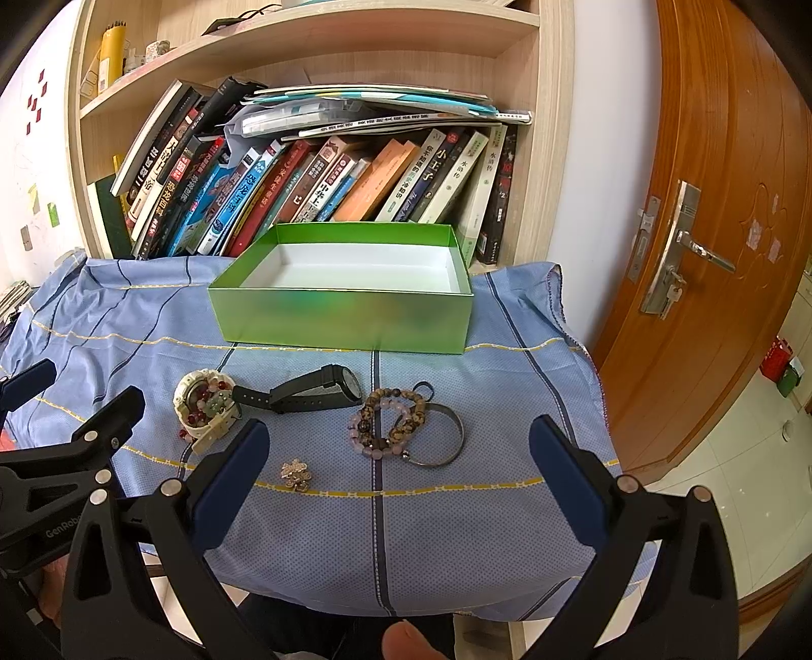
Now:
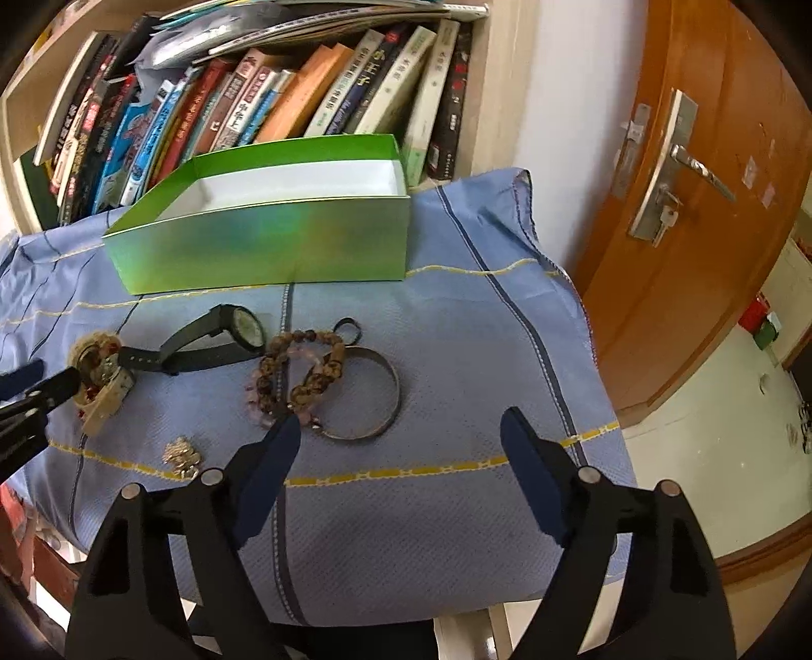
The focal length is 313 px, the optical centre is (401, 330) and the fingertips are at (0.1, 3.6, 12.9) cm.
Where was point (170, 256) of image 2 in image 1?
[272, 317]
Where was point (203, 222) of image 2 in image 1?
[303, 296]
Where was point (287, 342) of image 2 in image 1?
[380, 396]
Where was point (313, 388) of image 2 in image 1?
[406, 429]
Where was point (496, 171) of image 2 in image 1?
[534, 264]
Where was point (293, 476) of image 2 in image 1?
[388, 489]
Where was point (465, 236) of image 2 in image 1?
[508, 318]
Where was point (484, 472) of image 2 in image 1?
[520, 489]
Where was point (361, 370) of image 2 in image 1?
[434, 419]
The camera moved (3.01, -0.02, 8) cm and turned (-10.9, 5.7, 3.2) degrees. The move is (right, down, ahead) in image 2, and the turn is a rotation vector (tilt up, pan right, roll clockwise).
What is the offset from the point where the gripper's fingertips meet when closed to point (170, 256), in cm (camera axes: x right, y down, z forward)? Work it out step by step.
In image 1: (272, 317)
Lens distortion: too large to triangulate
Depth ≈ 20.1 cm
Right of the camera ≈ -19.1 cm
Down from the camera ≈ -6.1 cm
From the fingertips = (right, down, depth) - fingertips = (-19.1, -6.1, 20.1) - (0.1, 3.6, 12.9) = (-19.2, -9.7, 7.2) cm
Would closing now pinch that exact spot? no
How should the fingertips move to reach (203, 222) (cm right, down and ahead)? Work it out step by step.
In image 1: (303, 296)
Lens distortion: too large to triangulate
Depth ≈ 18.5 cm
Right of the camera ≈ -14.4 cm
Down from the camera ≈ -7.9 cm
From the fingertips = (right, down, depth) - fingertips = (-14.4, -7.9, 18.5) - (0.1, 3.6, 12.9) = (-14.5, -11.5, 5.6) cm
Would closing now pinch that exact spot? no
